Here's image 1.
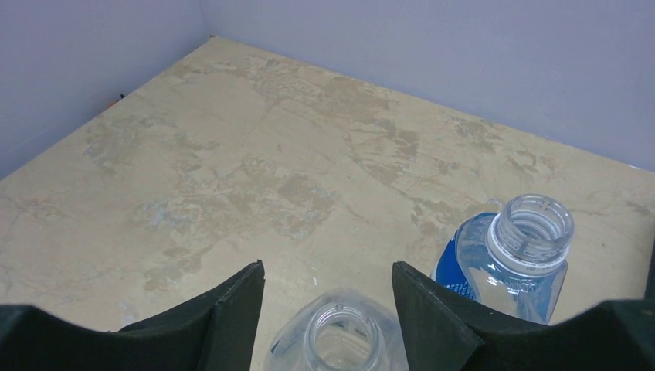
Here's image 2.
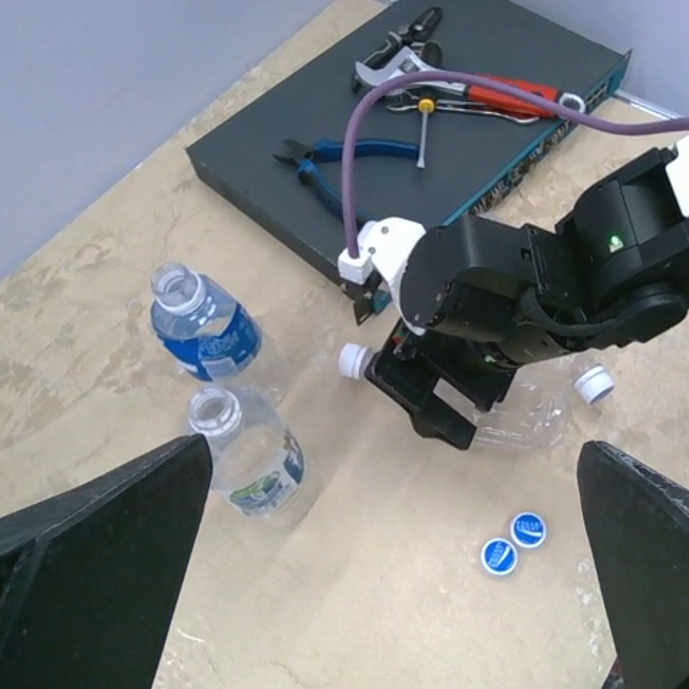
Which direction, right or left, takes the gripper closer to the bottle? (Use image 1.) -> right
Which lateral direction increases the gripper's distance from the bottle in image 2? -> right
